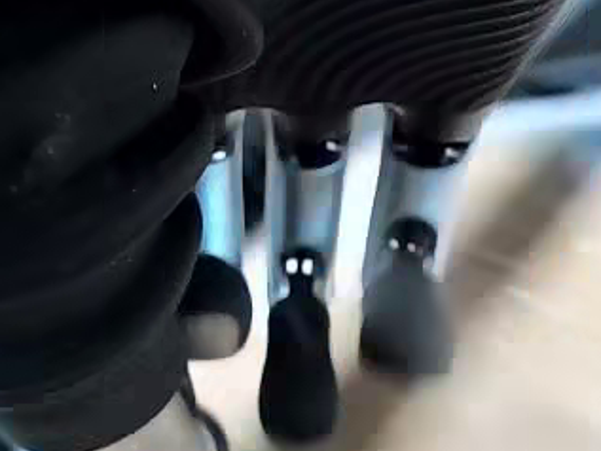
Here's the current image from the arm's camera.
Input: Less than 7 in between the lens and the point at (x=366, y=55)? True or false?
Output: True
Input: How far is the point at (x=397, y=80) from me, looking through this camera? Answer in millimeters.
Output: 91 mm from the camera.
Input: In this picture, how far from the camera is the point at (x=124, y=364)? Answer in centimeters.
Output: 6.9 cm, roughly.
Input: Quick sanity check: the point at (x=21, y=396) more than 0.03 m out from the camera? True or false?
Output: True
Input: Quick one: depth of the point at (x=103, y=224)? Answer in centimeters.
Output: Approximately 5.6 cm.
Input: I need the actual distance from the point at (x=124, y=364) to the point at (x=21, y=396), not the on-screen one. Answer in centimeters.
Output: Just about 1.3 cm.
